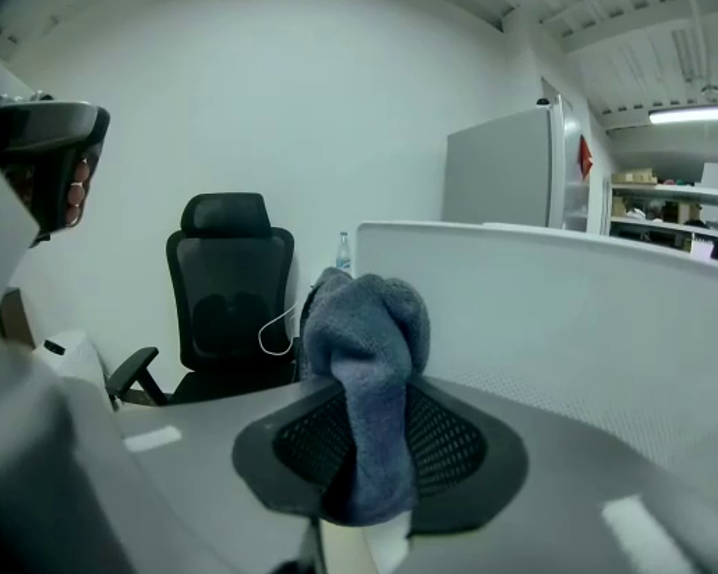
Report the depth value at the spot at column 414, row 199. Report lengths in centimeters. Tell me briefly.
97.1 cm from the camera.
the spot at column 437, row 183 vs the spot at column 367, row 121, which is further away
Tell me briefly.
The spot at column 437, row 183, I'd say.
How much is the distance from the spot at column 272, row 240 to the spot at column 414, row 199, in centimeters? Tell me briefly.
Best guess: 69.3 cm.
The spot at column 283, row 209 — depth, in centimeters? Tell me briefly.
86.4 cm or so.
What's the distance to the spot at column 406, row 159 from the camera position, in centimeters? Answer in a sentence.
That's 90.2 cm.
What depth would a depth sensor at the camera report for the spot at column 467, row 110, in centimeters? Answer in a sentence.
The camera is 87.1 cm from the spot at column 467, row 110.
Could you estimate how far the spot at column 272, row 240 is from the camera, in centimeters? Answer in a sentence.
I'd estimate 83.2 cm.
